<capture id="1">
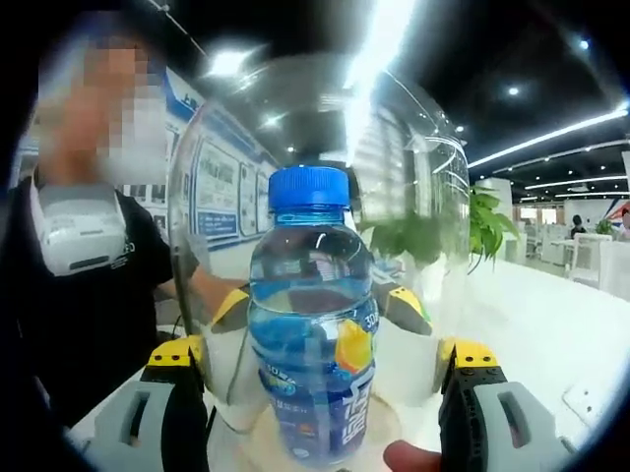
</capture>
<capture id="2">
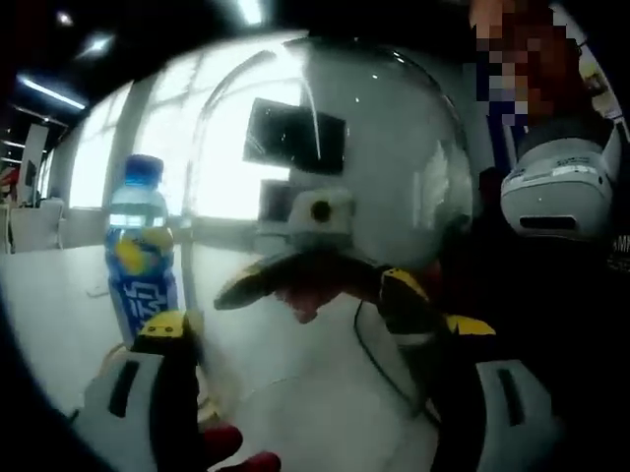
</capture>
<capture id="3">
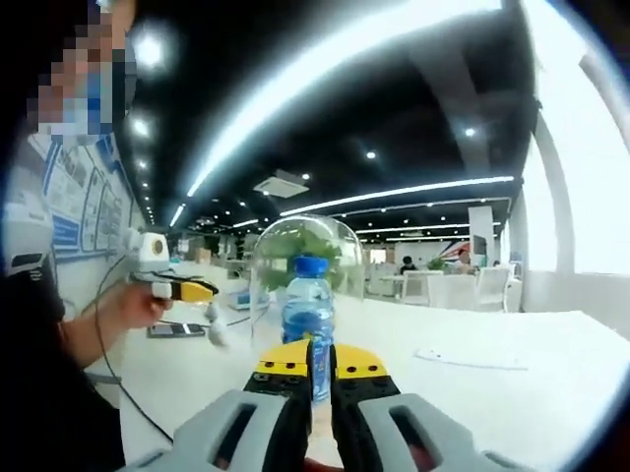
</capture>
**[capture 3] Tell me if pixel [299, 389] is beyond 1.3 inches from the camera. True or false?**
true

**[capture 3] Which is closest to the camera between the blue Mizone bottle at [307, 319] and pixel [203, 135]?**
blue Mizone bottle at [307, 319]

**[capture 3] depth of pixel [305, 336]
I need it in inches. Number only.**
8.8

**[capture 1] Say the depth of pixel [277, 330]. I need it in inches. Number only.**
3.2

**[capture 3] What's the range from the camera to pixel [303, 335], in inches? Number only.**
8.8

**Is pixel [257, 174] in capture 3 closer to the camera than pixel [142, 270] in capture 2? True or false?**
false

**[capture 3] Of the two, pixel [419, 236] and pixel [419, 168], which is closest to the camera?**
pixel [419, 168]

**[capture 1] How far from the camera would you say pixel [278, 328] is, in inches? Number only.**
3.2

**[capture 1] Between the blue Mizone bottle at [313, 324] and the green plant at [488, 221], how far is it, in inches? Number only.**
16.1

